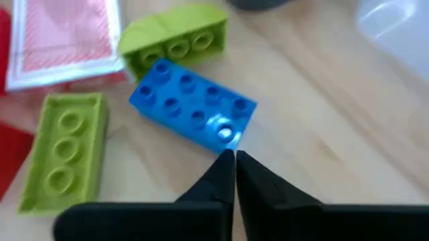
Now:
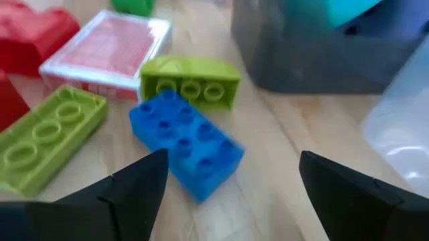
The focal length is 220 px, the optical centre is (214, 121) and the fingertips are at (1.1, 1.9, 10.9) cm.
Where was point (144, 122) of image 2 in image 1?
[151, 107]
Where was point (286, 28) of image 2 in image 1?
out of view
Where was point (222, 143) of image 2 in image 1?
[235, 102]
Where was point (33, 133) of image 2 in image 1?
[54, 156]
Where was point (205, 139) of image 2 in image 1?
[216, 103]
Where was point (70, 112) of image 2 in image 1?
[72, 119]
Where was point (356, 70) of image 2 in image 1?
out of view
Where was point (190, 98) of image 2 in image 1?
[180, 57]
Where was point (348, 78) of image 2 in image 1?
out of view
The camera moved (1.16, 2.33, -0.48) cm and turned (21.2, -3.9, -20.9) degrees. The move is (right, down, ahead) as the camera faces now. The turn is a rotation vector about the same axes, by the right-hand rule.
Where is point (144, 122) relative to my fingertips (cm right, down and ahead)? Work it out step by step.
In image 1: (151, 107)
Lens distortion: small
Corrected for the turn = (151, 107) rotated by (-21.2, 3.9, 20.9) degrees = (160, 169)
Parallax in y = 169 - 122 = 47 px
Pixels from centre = 169 - 121 = 48 px
Depth = (focal length * move down - pixels from centre * move ahead) / parallax = (220 * 2.33 - 48 * (-0.48)) / 47 = (512.6 - (-23.04)) / 47 = 535.64 / 47 = 11.4 cm
Right of the camera = (x - centre x) * depth / focal length = (144 - 214) * 11.4 / 220 = -3.6 cm
Down from the camera = (y - centre y) * depth / focal length = (122 - 121) * 11.4 / 220 = 0.1 cm
From the fingertips = (right, down, depth) - fingertips = (-3.6, 0.1, 11.4) - (1.1, 1.9, 10.9) = (-4.7, -1.8, 0.5) cm
Between the fingers? maybe
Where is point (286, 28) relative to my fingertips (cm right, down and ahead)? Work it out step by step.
In image 1: out of view, so can't triangulate
Depth by eye: about 14.1 cm
Right of the camera = (x - centre x) * depth / focal length = (286 - 214) * 14.1 / 220 = 4.6 cm
Down from the camera = (y - centre y) * depth / focal length = (28 - 121) * 14.1 / 220 = -6.0 cm
From the fingertips = (right, down, depth) - fingertips = (4.6, -6.0, 14.1) - (1.1, 1.9, 10.9) = (3.5, -7.9, 3.2) cm
Between the fingers? no
